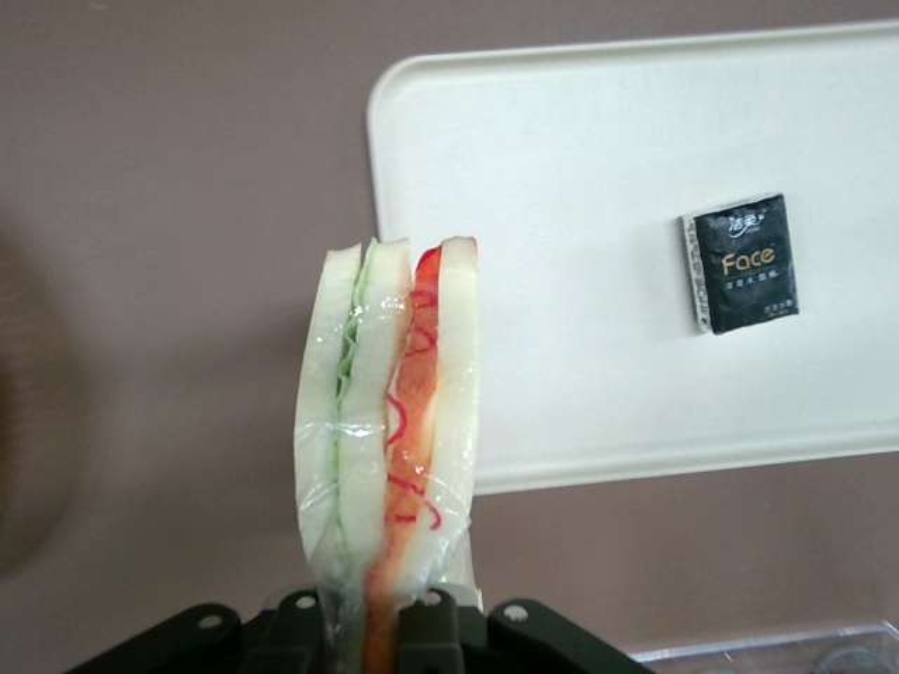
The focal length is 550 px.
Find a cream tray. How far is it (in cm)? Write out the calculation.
Pixel: (590, 156)
Edges: (630, 42), (663, 475)
Apparent size = √((663 - 630)² + (475 - 42)²) = 434 px
True size ≈ 27.5 cm
Distance from the camera = focal length · true size / apparent size = 550 · 27.5 / 434 = 34.9 cm
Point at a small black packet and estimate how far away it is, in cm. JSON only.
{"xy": [740, 261], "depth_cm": 31.6}
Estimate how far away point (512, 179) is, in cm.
33.0
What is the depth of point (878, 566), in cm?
39.5
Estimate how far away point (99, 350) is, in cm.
33.9
